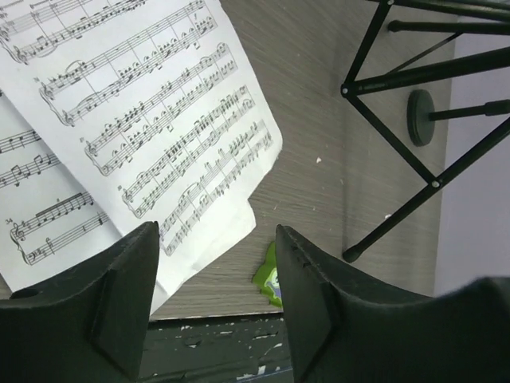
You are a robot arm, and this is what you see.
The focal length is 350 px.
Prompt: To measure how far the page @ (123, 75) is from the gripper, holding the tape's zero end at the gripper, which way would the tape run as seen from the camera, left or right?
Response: left

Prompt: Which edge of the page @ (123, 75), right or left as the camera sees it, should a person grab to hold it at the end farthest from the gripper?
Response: left

